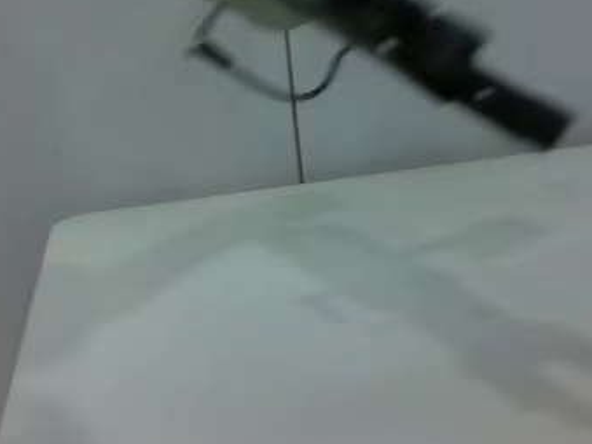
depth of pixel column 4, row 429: 51.8 centimeters
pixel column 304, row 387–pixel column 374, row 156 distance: 39.1 centimeters
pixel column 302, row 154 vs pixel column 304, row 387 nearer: pixel column 304, row 387
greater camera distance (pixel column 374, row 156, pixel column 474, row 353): pixel column 374, row 156
